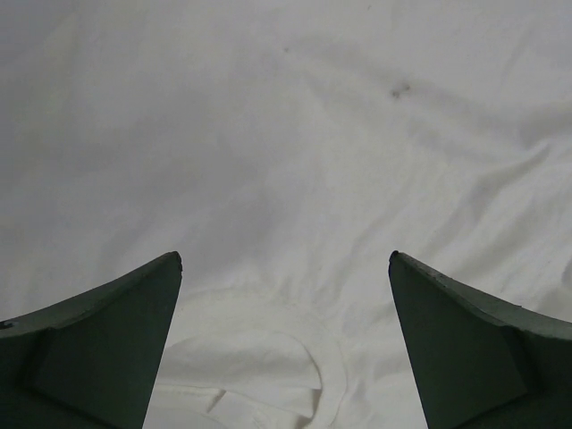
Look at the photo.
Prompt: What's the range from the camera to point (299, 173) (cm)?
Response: Approx. 20.1cm

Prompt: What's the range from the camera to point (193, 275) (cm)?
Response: Approx. 20.2cm

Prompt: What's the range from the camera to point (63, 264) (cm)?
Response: Approx. 17.7cm

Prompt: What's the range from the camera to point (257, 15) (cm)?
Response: Approx. 16.5cm

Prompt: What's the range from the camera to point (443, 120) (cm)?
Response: Approx. 21.9cm

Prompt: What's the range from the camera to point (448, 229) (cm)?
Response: Approx. 25.2cm

